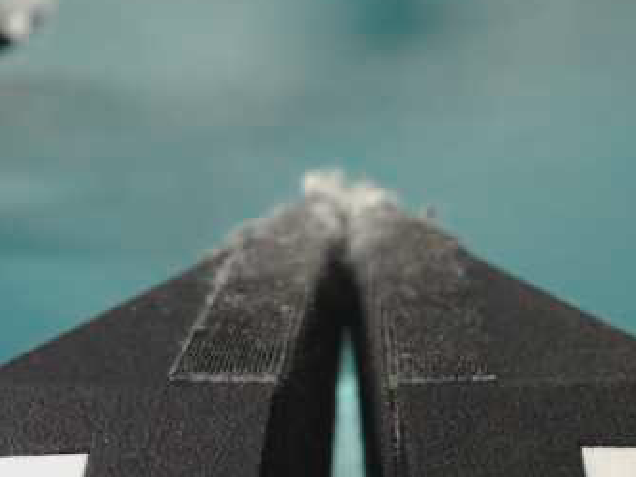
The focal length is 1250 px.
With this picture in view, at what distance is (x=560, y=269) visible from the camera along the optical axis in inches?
17.24

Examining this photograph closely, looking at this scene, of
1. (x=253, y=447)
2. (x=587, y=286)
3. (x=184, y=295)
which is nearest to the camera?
(x=253, y=447)

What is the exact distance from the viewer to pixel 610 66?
519 millimetres

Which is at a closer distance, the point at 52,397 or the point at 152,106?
the point at 52,397

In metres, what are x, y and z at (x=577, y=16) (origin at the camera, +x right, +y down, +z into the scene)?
(0.115, -0.098, 0.543)

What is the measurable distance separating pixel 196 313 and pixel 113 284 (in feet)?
1.09

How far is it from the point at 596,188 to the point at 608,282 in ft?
0.16

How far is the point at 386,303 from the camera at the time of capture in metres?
0.12

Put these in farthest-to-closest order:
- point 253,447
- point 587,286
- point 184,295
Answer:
point 587,286 > point 184,295 > point 253,447

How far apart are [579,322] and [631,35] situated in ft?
1.48

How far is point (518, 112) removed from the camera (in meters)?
0.50

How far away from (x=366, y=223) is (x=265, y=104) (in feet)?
1.21

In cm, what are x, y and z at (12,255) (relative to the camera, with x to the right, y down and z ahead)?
(-11.0, 0.6, 45.2)

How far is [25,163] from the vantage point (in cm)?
48.6

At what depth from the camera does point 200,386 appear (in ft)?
0.32

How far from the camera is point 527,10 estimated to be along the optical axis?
0.55 meters

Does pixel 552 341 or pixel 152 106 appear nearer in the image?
pixel 552 341

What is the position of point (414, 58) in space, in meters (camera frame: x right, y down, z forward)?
(0.041, -0.076, 0.524)

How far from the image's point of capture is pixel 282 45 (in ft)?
1.75

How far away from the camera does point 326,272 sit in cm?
12.8

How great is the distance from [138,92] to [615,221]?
200 mm
